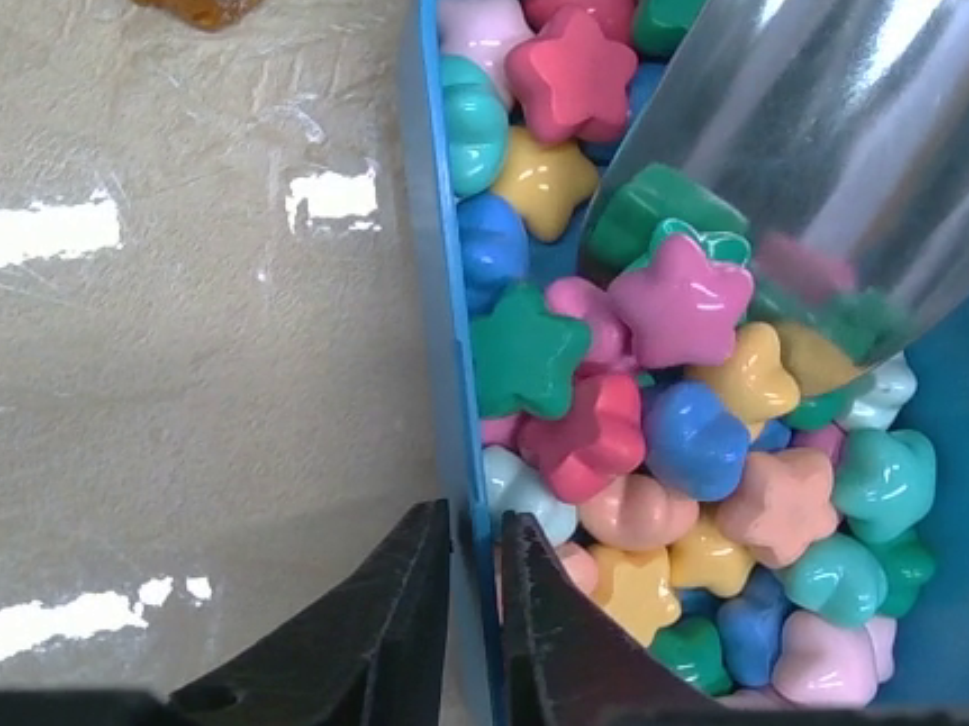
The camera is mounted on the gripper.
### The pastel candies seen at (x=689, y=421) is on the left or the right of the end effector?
Right

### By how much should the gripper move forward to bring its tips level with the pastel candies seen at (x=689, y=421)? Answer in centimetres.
Around 1.6 cm

